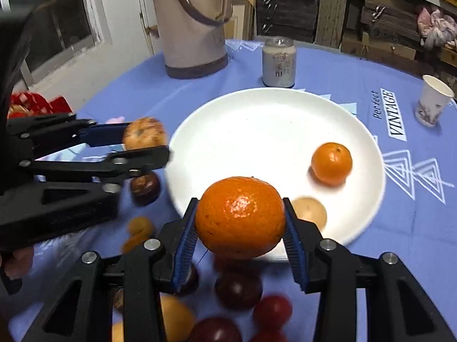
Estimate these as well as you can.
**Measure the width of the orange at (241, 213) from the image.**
0.042 m

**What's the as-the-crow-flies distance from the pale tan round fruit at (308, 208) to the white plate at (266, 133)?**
0.145 m

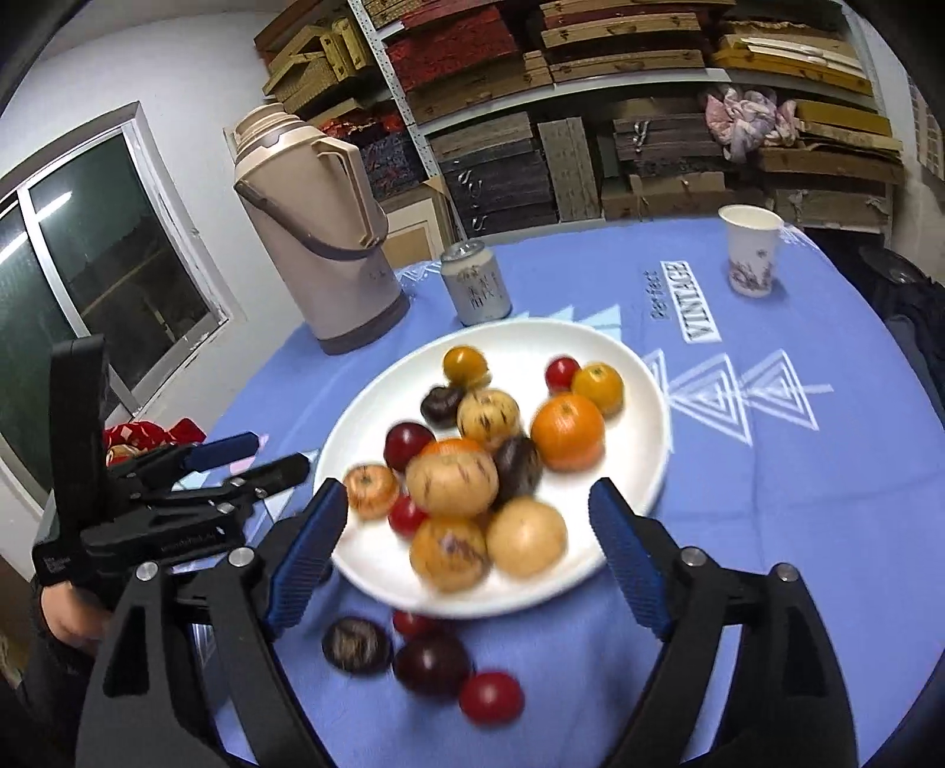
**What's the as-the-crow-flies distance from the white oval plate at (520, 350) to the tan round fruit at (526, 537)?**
0.191 m

